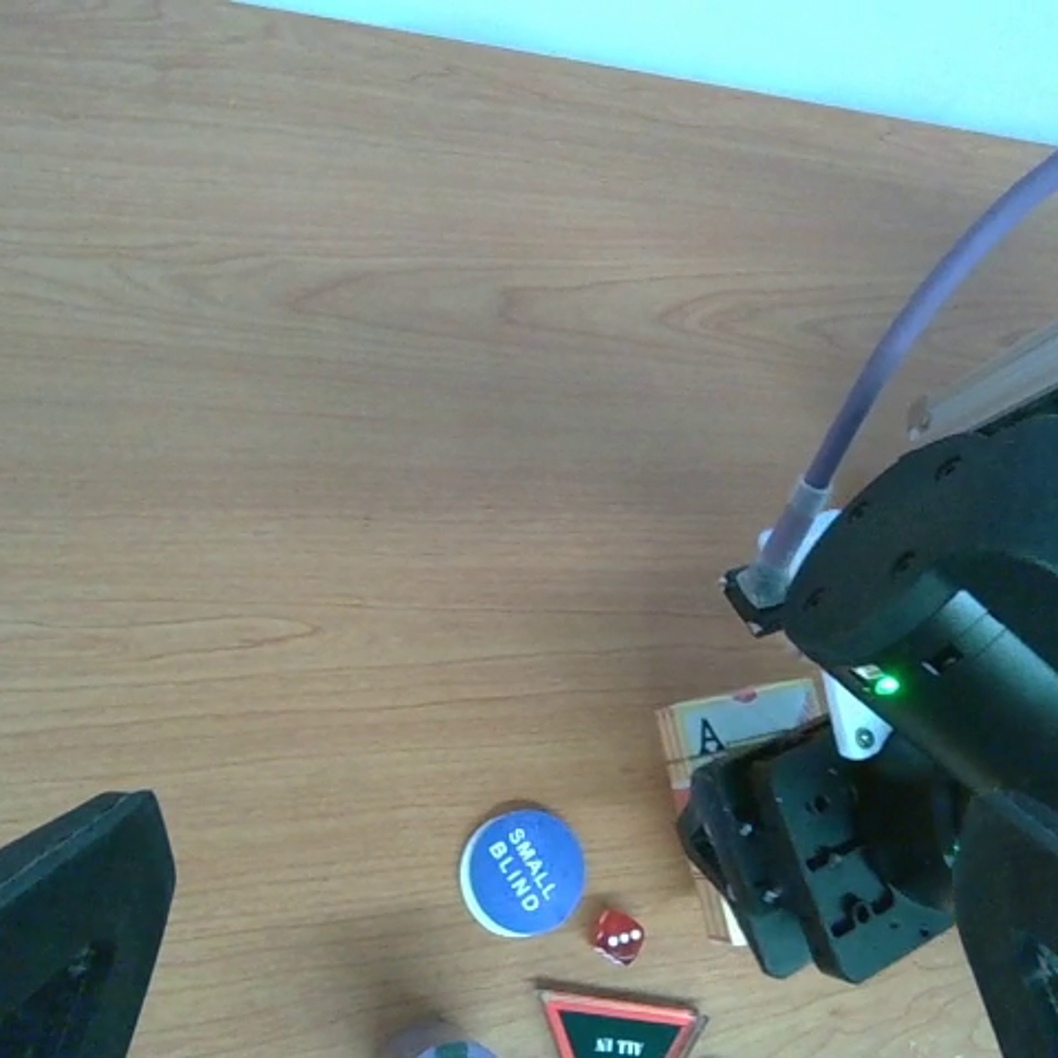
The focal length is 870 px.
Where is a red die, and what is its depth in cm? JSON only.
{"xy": [616, 935], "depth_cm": 33.5}
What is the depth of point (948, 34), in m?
0.572
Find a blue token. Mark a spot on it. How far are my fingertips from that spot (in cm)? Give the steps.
Where the fingertips would meet: at (562, 843), depth ≈ 9.5 cm
Blue token: at (523, 865), depth ≈ 34.3 cm
Ahead = object depth - fingertip depth = 34.3 - 9.5 = 24.8 cm
Right of the fingertips ≈ -1.4 cm
Down from the fingertips ≈ 9.8 cm
Distance = √(ahead² + right² + down²) = √(24.8² + (-1.4)² + 9.8²) = 26.7 cm
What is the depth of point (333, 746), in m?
0.349
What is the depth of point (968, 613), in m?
0.156
